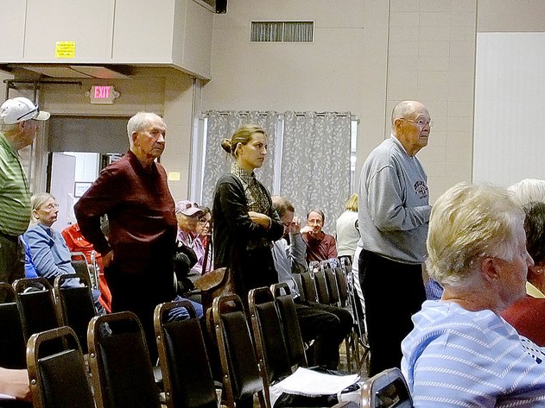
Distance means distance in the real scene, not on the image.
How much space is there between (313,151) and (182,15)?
6.52 ft

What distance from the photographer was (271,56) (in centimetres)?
838

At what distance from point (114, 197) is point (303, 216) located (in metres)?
5.18

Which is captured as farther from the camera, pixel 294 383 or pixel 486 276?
pixel 294 383

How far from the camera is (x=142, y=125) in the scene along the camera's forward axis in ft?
10.4

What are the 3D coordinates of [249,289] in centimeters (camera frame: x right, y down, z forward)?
(-10, 36, 322)

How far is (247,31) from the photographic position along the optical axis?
8.45 meters

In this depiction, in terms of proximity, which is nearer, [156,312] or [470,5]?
[156,312]

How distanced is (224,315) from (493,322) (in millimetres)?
1170

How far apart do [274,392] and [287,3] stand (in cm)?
653

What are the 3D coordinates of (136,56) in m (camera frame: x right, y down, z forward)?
(-1.37, -1.49, 7.63)

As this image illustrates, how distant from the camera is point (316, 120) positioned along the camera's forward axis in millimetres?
8259

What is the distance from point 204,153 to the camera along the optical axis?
27.5 ft

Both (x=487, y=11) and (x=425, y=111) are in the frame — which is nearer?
(x=425, y=111)

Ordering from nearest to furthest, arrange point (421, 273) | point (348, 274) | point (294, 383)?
point (294, 383), point (421, 273), point (348, 274)

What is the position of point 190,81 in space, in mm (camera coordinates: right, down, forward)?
(-895, -1338, 8283)

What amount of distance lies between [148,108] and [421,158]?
3.00 meters

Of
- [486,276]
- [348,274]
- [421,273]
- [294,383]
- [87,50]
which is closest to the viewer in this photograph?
[486,276]

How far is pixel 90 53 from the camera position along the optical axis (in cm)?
770

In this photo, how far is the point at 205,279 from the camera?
3.10 m

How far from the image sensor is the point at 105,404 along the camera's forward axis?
1.79 m

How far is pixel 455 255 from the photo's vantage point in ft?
4.76

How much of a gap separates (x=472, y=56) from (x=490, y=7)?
558 mm
